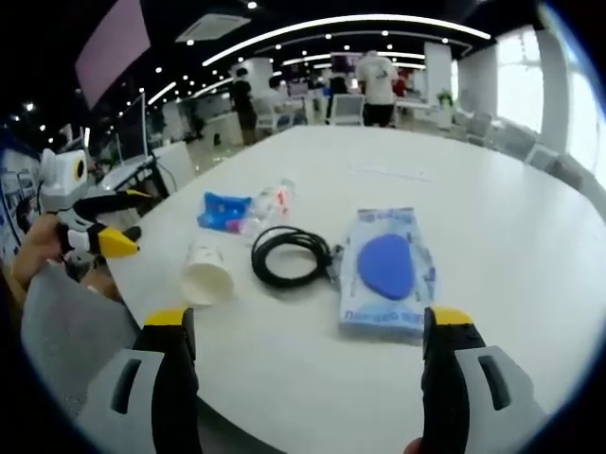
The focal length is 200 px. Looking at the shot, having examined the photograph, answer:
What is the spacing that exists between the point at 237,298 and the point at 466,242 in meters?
0.367

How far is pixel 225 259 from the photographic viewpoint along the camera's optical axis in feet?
0.987

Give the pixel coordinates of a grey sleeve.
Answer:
[71,331]

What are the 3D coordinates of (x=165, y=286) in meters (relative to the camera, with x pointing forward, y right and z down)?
(0.260, -0.235, 0.104)

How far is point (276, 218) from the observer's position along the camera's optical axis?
34.0 cm

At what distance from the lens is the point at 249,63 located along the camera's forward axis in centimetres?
388.6

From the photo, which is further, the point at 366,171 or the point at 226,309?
the point at 366,171

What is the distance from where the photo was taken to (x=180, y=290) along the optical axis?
0.253 metres

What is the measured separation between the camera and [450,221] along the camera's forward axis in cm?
30.5

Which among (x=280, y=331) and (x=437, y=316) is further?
(x=280, y=331)

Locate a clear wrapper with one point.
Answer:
(386, 268)

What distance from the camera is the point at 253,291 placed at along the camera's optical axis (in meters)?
0.248

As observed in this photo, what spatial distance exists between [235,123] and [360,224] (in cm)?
456.3

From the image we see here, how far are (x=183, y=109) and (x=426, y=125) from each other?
5.354m

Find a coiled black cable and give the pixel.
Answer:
(290, 257)

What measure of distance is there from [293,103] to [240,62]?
105.44 inches

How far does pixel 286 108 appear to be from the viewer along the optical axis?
9.196 ft

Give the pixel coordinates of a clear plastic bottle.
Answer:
(264, 210)

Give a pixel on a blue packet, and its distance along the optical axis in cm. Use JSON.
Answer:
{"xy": [222, 211], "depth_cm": 39.3}

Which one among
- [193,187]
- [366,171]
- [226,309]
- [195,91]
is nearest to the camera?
[226,309]

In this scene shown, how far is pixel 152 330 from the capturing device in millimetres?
64

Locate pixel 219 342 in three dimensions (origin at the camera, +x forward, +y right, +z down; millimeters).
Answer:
(188, -103, 140)
